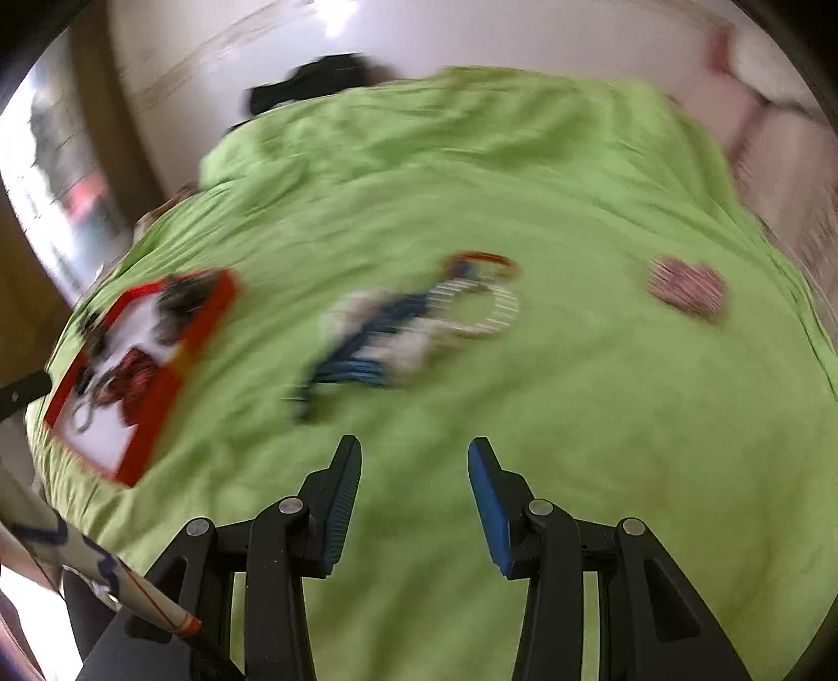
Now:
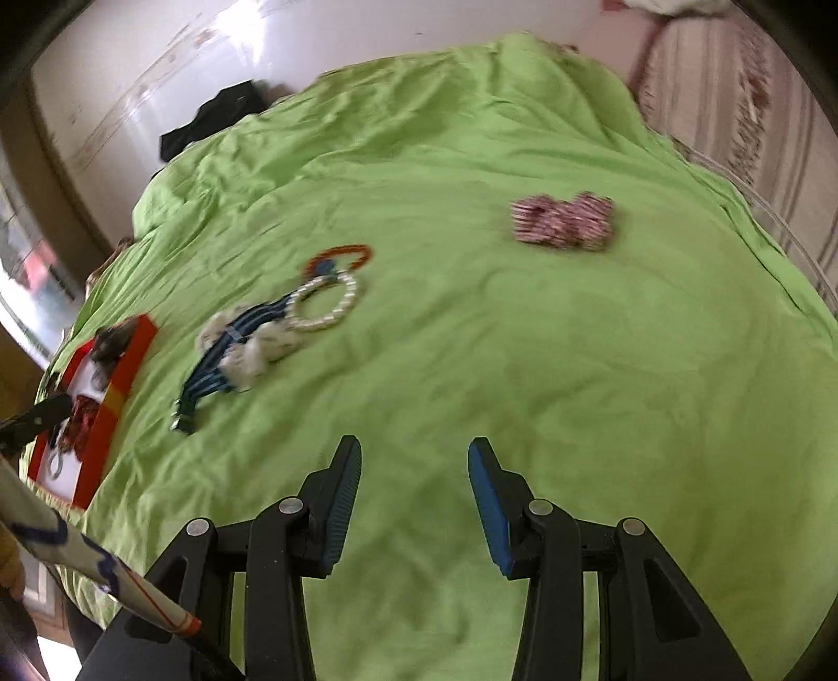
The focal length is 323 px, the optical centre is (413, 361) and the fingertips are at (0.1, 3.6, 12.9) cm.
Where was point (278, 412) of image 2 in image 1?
[444, 419]
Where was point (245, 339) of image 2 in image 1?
[395, 330]
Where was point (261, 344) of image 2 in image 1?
[424, 342]
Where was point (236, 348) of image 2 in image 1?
[389, 338]
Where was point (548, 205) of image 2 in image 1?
[681, 268]
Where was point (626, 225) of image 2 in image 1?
[729, 299]
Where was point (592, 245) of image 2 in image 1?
[708, 314]
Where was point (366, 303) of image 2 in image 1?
[526, 321]
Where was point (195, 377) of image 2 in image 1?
[332, 361]
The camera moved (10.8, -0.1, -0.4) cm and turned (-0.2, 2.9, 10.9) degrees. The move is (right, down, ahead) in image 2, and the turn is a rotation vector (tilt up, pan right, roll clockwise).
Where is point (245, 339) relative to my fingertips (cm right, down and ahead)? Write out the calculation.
Same point in image 1: (395, 330)
Lens distortion: too large to triangulate
Depth by eye ≈ 23.7 cm
Right of the camera ≈ -13.6 cm
Down from the camera ≈ -1.7 cm
Offset = (right, down, depth) − fingertips = (-13.6, -1.7, 23.7) − (0.1, 3.6, 12.9) = (-13.7, -5.3, 10.8) cm
Would the fingertips close on that exact spot? no
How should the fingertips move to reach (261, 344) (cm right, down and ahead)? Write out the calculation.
Same point in image 1: (424, 342)
Lens distortion: too large to triangulate
Depth by eye ≈ 22.3 cm
Right of the camera ≈ -11.4 cm
Down from the camera ≈ -1.3 cm
Offset = (right, down, depth) − fingertips = (-11.4, -1.3, 22.3) − (0.1, 3.6, 12.9) = (-11.5, -4.9, 9.4) cm
Would the fingertips close on that exact spot? no
